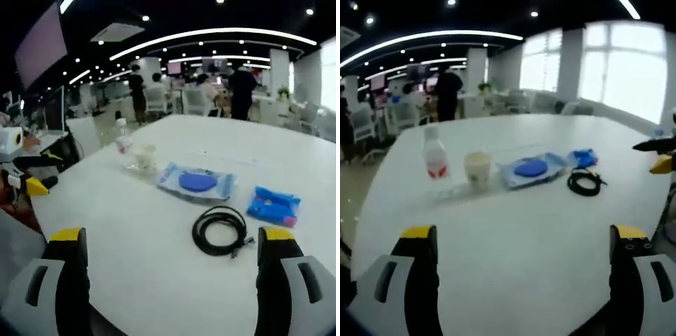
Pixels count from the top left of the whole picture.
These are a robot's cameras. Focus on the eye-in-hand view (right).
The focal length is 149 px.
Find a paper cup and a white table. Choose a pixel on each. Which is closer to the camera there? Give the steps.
Paper cup: pixel (478, 169), depth ≈ 32.4 cm
White table: pixel (524, 129), depth ≈ 83.8 cm
Depths: 32.4 < 83.8
Closer to the camera: paper cup
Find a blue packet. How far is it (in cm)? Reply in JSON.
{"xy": [582, 157], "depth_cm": 53.9}
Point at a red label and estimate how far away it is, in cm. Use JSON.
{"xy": [441, 171], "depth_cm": 28.4}
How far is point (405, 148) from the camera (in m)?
0.538
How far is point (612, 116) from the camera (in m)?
2.129
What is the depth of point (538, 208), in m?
0.328
